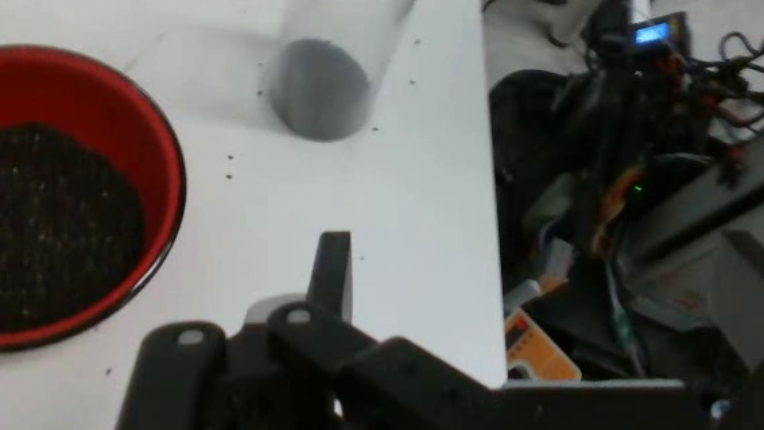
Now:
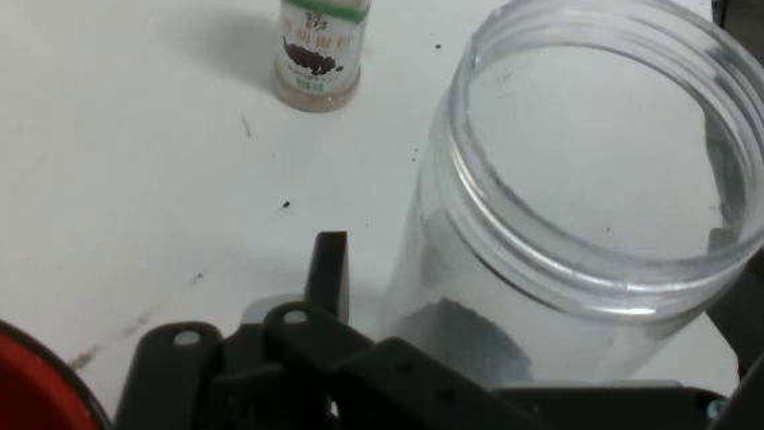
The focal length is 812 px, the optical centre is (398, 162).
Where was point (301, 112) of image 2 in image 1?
out of view
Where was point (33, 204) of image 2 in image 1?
[42, 2]
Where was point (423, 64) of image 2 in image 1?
out of view
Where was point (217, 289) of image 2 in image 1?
[172, 43]
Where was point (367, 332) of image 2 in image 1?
[268, 60]
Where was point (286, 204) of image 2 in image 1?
out of view
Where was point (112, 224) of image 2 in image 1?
[96, 10]
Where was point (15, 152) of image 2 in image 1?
out of view
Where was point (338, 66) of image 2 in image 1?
out of view
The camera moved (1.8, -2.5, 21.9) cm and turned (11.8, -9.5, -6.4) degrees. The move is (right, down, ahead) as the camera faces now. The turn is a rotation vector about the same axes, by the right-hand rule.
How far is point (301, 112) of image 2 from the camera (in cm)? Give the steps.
In image 1: out of view, so can't triangulate
Depth by eye ≈ 35.5 cm
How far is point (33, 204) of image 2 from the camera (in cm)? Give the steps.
In image 1: (42, 2)
Lens distortion: small
Corrected for the turn = (42, 2) rotated by (-11.8, 9.5, 6.4) degrees = (208, 147)
Shift in x = 208 - 33 = 175 px
Pixels from centre = 208 - 398 = -190 px
Depth = (focal length × move right - pixels from centre × move ahead) / shift = (812 × 1.8 - (-190) × 21.9) / 175 = (1461.6 - (-4161)) / 175 = 5622.6 / 175 = 32.1 cm
